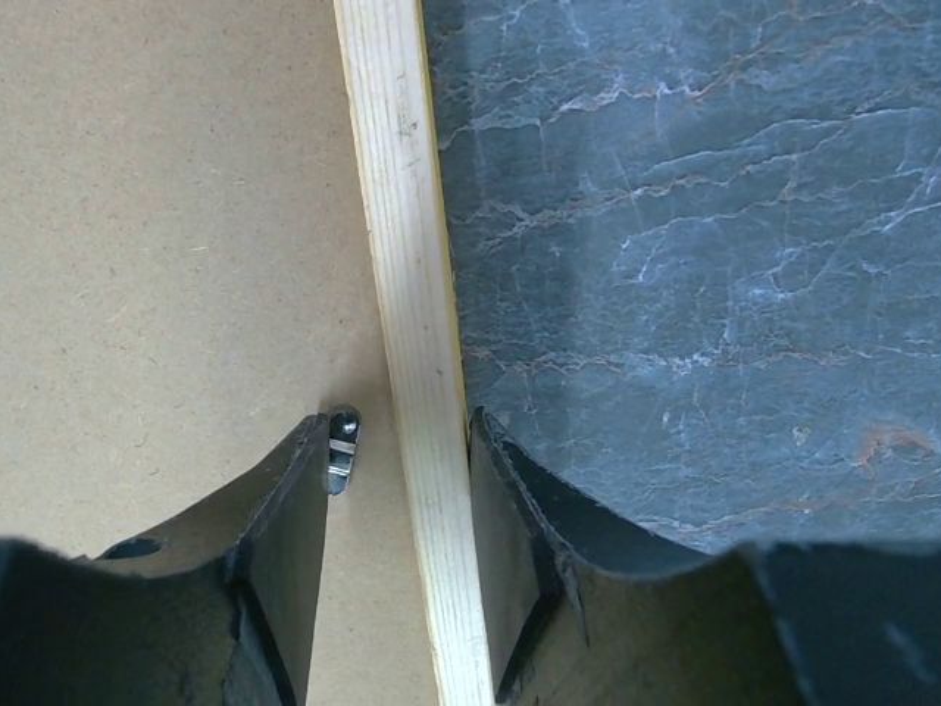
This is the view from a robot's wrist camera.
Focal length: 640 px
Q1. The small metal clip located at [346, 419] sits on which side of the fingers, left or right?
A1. Left

